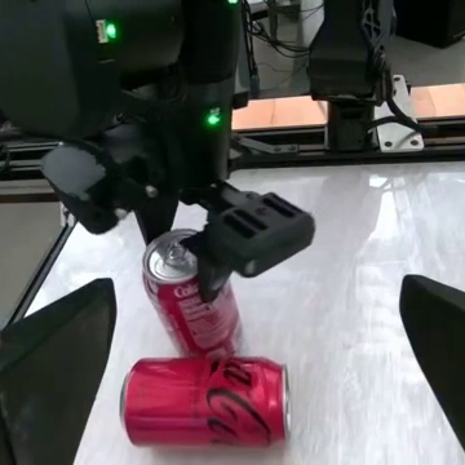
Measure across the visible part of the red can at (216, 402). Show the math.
Real size ≈ 12.3 cm
Opposite edges: (120, 402), (288, 402)
Size in pixels = 288 − 120 = 168 px
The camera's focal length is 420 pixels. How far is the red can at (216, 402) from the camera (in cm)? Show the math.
Depth = focal length × real size ÷ size in pixels = 420 × 12.3 ÷ 168 = 30.8 cm
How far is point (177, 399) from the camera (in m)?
0.302
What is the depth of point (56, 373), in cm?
7.7
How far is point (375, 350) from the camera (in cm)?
36.3
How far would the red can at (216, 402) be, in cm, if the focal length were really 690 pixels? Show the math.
Depth = focal length × real size ÷ size in pixels = 690 × 12.3 ÷ 168 = 50.5 cm
